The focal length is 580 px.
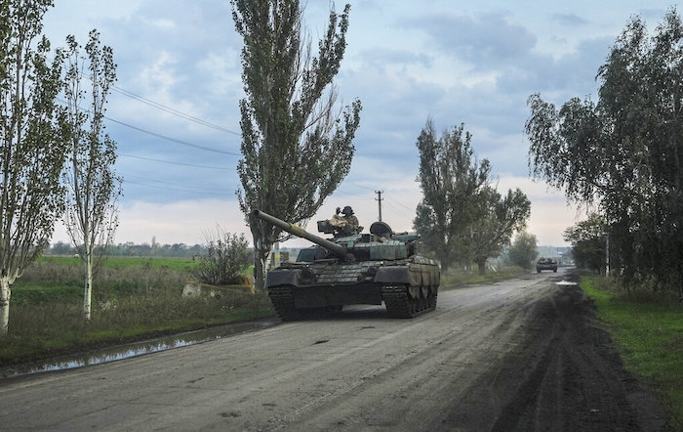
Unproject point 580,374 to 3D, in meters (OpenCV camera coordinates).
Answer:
(3.11, 2.07, 7.58)

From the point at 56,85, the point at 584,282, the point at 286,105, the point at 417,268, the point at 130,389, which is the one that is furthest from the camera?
the point at 584,282

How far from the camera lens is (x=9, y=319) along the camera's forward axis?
1165 centimetres

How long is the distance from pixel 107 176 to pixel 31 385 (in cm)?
712

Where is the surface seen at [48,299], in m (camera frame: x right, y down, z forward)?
(-11.71, 3.33, 23.23)

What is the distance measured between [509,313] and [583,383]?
376 inches

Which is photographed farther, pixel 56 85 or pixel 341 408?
pixel 56 85

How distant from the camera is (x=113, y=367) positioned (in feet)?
26.9

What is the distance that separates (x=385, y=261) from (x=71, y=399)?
996 centimetres

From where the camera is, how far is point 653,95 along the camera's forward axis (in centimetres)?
1630

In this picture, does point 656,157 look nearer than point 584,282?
Yes

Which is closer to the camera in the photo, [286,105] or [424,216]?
[286,105]

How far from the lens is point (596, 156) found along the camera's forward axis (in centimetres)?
1702

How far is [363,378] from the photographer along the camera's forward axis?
6.97 m

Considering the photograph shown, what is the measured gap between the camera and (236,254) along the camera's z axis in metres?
21.6

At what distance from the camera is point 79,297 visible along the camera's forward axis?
23969 mm

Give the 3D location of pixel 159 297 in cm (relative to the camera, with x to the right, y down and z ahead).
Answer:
(-537, 240, 1716)

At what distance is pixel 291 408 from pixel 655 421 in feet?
10.9

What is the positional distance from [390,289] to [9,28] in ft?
30.5

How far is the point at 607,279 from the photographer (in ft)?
117

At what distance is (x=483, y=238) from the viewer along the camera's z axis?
2260 inches

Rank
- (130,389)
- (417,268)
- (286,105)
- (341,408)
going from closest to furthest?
(341,408) < (130,389) < (417,268) < (286,105)

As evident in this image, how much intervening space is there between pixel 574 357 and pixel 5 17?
10.8 meters
